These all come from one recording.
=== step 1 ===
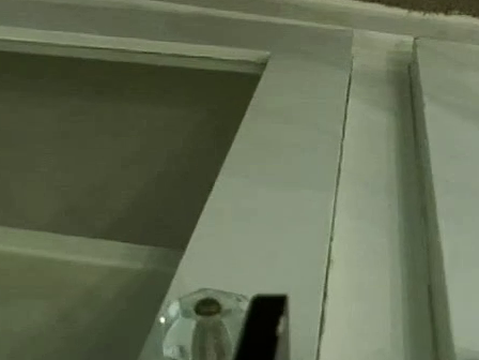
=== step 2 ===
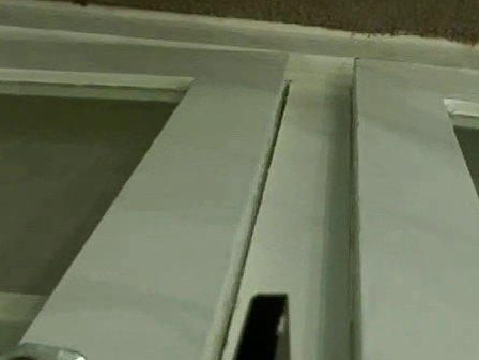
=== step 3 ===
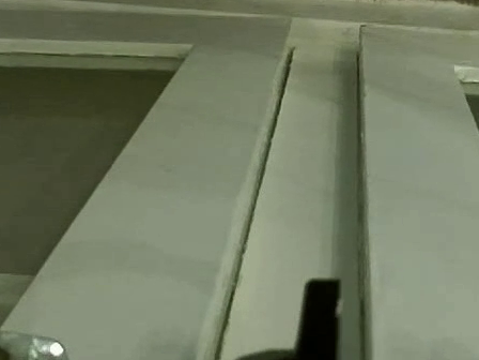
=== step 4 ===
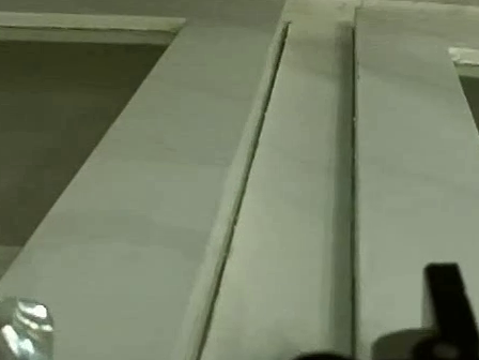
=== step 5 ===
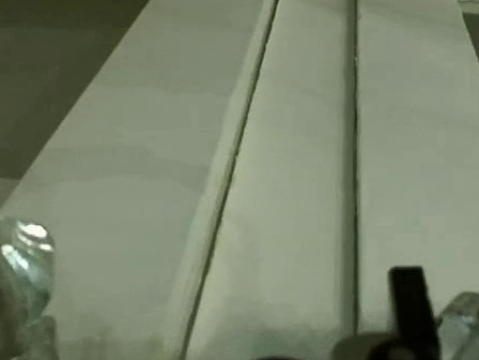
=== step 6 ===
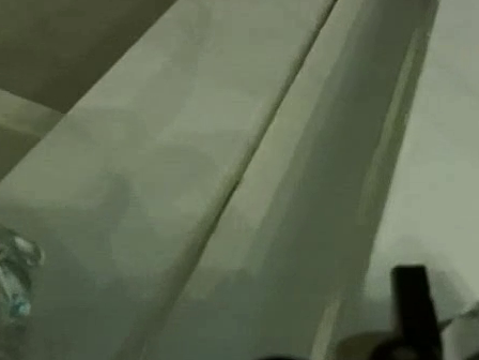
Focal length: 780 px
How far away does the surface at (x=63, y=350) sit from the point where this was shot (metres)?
0.201 metres
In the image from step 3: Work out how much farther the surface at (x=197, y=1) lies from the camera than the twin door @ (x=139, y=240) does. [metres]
0.366 metres
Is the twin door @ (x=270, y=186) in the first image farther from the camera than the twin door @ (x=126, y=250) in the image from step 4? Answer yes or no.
Yes
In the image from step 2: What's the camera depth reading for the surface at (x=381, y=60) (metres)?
0.643 metres
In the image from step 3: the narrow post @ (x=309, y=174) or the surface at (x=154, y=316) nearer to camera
The surface at (x=154, y=316)
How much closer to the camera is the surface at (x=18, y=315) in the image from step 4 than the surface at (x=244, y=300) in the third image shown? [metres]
0.104 metres
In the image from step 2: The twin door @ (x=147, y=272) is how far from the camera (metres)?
0.296 metres
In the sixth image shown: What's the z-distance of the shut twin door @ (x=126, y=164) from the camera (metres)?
0.266 metres
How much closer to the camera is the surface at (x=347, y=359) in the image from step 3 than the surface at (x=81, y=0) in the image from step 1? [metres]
0.440 metres
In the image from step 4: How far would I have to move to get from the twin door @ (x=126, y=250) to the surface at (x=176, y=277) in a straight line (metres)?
0.022 metres
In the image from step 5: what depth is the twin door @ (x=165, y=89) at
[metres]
0.318 metres
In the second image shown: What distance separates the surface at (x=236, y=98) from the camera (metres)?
0.495 metres
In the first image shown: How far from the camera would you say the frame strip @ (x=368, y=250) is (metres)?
0.361 metres
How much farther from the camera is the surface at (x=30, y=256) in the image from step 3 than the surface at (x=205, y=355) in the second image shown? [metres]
0.421 metres
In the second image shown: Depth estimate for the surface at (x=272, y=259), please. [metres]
0.338 metres
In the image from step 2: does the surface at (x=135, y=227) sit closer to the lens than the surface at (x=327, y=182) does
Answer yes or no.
Yes
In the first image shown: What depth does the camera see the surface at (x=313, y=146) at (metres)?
0.432 metres
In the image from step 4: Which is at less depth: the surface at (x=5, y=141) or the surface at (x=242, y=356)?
The surface at (x=242, y=356)
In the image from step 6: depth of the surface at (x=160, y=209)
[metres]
0.254 metres
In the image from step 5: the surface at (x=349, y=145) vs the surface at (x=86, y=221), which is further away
The surface at (x=349, y=145)
